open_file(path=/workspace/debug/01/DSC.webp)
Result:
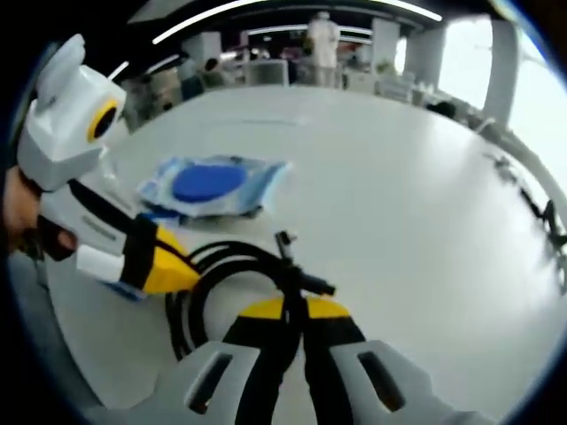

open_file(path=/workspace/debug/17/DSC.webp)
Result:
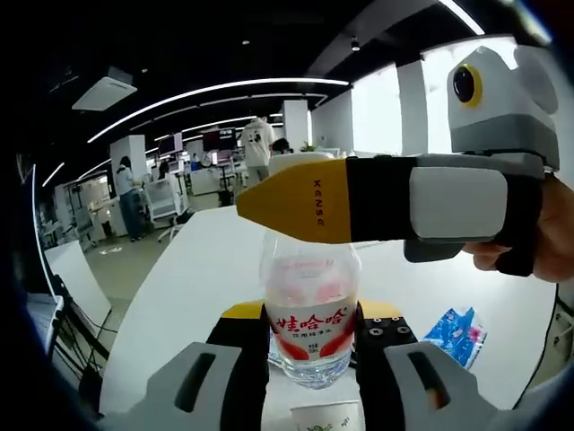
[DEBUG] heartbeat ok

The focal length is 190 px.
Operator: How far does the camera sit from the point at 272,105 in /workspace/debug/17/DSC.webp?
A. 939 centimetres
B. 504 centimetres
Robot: B
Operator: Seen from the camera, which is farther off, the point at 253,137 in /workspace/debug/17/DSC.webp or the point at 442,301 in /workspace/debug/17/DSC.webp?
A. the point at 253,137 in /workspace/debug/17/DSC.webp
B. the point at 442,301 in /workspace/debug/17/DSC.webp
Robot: A
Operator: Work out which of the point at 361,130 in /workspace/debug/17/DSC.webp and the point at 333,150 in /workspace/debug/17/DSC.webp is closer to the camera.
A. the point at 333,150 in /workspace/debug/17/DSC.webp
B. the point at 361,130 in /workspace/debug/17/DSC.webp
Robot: A
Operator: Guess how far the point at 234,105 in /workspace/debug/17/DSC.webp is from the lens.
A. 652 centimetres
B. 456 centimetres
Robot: B
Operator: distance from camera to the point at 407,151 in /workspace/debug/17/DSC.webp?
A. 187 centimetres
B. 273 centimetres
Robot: B
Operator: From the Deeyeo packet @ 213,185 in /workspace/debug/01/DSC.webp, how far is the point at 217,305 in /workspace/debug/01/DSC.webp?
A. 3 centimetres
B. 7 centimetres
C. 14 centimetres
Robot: C
